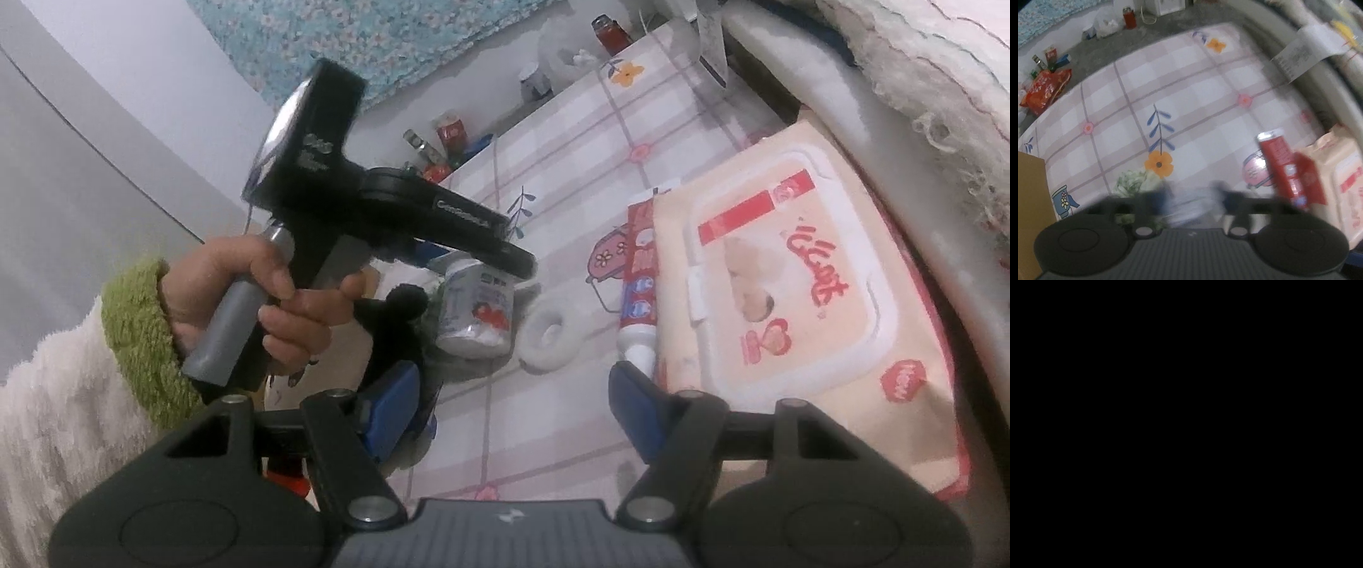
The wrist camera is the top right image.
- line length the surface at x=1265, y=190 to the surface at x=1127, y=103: 0.218 m
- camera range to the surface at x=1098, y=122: 0.207 m
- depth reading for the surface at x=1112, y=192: 0.180 m
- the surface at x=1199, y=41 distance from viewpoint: 0.240 m
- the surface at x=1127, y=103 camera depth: 0.214 m
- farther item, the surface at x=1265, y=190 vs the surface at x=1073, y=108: The surface at x=1073, y=108
